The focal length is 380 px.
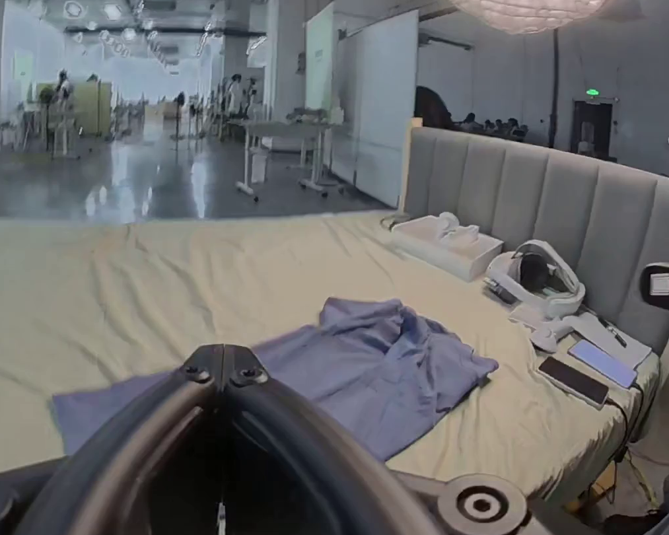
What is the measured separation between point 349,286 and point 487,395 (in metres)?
0.36

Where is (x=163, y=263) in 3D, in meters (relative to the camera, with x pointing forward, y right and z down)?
(0.724, -0.351, 0.001)

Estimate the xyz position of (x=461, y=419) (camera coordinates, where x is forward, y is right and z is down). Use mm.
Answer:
(505, 188, 219)

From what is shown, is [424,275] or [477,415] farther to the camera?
[424,275]

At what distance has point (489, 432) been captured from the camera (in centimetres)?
48.5

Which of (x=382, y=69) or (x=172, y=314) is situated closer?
(x=172, y=314)

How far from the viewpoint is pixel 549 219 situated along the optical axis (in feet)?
3.10

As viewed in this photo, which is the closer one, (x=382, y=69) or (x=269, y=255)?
(x=269, y=255)

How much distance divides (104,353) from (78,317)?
0.330ft

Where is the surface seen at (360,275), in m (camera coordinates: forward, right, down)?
(0.856, 0.060, 0.020)

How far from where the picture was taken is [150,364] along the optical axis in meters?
0.47

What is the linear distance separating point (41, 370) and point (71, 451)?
5.71 inches

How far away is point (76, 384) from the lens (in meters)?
0.39

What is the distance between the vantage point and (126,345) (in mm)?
485

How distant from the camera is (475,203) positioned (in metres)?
1.18

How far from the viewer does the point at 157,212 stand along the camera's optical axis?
95.17 inches

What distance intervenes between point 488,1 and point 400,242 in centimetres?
104.8

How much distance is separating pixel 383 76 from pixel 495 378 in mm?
3371

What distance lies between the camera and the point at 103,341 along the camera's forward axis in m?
0.47

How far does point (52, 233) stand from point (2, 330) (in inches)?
15.84

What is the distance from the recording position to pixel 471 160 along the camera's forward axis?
3.833 feet

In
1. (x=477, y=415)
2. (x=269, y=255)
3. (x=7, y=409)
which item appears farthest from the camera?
(x=269, y=255)

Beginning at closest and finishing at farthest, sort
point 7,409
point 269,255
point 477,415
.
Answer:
point 7,409
point 477,415
point 269,255
